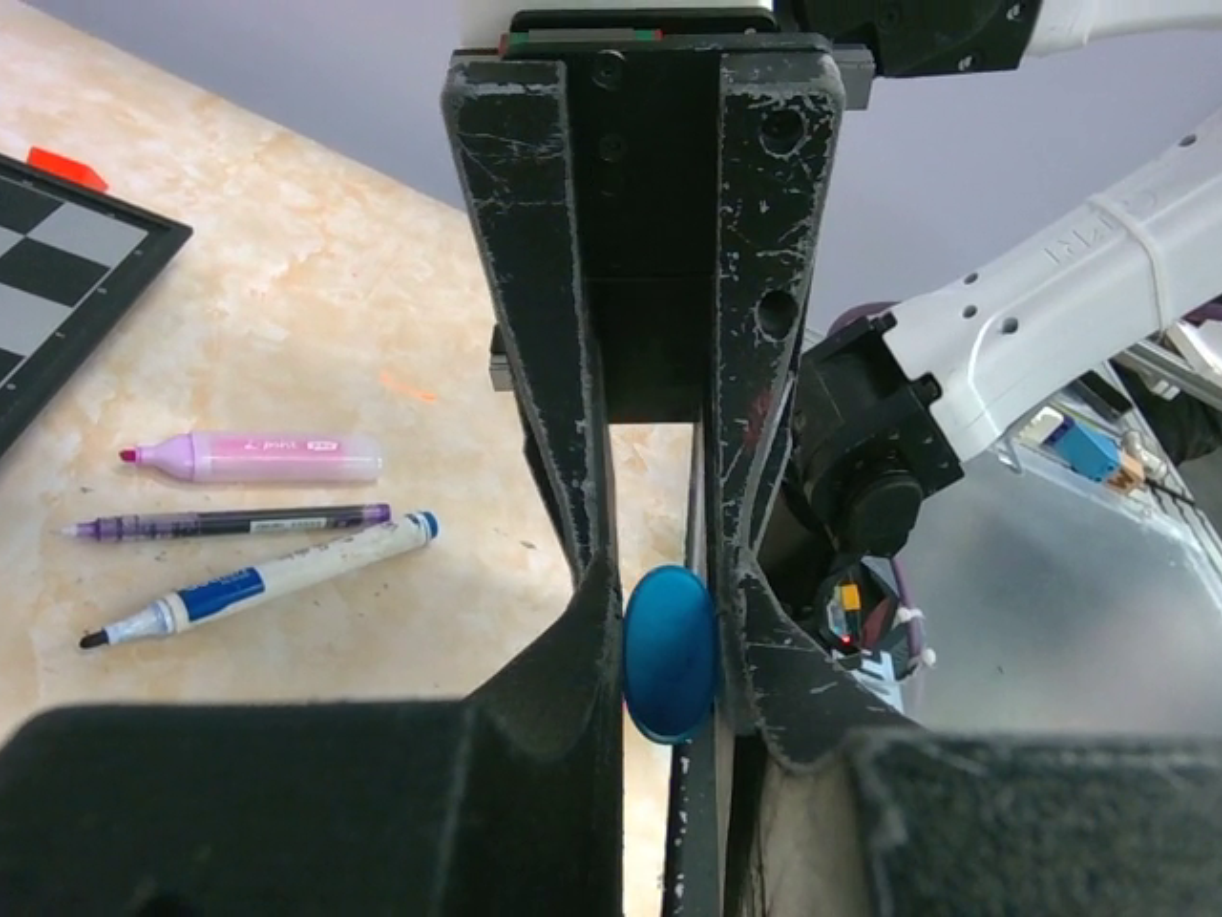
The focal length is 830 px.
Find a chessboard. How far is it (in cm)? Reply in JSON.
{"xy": [10, 258], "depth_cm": 35.2}
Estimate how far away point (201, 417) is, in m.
0.367
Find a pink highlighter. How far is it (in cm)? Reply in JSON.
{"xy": [197, 457], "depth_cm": 33.8}
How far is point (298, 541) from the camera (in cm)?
34.7
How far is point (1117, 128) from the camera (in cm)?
60.7
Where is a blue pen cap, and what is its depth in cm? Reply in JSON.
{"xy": [669, 625], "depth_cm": 12.1}
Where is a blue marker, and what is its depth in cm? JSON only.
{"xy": [203, 602], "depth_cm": 29.6}
